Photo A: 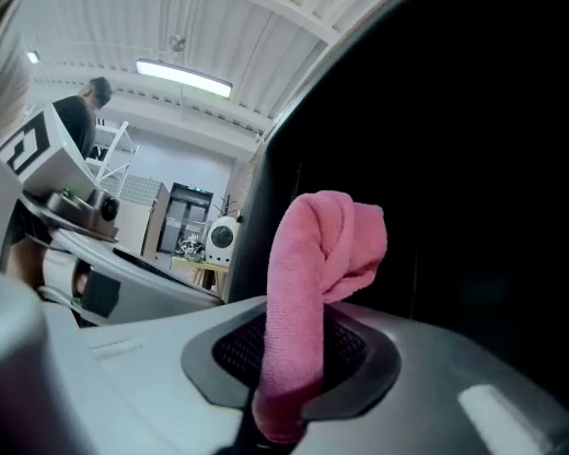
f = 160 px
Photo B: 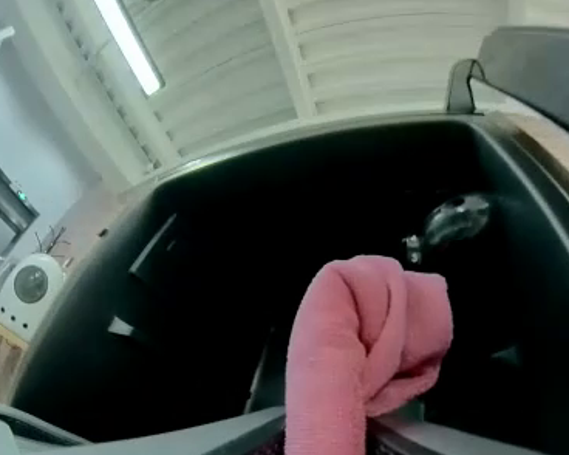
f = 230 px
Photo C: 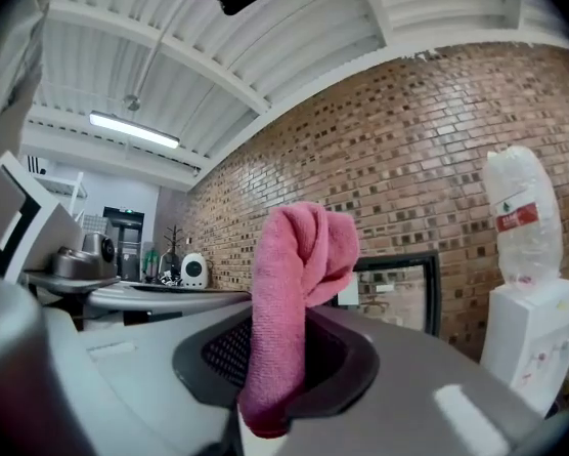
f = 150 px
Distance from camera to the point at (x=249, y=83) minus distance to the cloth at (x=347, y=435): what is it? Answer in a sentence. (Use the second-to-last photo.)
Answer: The point at (x=249, y=83) is more remote from the camera than the cloth at (x=347, y=435) by 189 cm.
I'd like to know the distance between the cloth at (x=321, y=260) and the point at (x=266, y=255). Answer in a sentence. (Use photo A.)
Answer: Measured in 3D, the distance from the cloth at (x=321, y=260) to the point at (x=266, y=255) is 6 cm.
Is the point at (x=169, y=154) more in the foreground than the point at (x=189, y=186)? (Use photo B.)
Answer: Nope
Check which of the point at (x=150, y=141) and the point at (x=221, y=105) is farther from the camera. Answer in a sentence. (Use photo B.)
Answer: Of the point at (x=150, y=141) and the point at (x=221, y=105), the more distant from the viewpoint is the point at (x=150, y=141).
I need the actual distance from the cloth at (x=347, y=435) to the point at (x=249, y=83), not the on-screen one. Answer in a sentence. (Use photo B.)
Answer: The 3D distance between the cloth at (x=347, y=435) and the point at (x=249, y=83) comes to 231 cm.
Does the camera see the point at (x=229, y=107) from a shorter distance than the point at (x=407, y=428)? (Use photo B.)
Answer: Nope
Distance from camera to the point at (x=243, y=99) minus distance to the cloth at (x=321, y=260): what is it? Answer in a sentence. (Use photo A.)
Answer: Relative to the camera, the point at (x=243, y=99) is deeper than the cloth at (x=321, y=260) by 185 cm.
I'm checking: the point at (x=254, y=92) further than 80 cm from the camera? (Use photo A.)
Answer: Yep
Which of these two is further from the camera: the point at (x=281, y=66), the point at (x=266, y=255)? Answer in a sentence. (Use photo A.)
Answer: Ranking the point at (x=281, y=66) and the point at (x=266, y=255) by depth, the farther comes out as the point at (x=281, y=66).
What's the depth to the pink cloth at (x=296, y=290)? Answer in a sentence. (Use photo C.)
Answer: The camera is separated from the pink cloth at (x=296, y=290) by 8 cm.
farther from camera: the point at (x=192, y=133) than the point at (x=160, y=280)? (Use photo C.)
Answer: Yep
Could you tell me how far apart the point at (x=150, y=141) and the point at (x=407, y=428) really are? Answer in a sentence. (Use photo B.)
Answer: The 3D distance between the point at (x=150, y=141) and the point at (x=407, y=428) comes to 301 cm.
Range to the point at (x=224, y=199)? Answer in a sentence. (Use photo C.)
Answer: Along the camera's viewing axis, the point at (x=224, y=199) is 178 cm out.
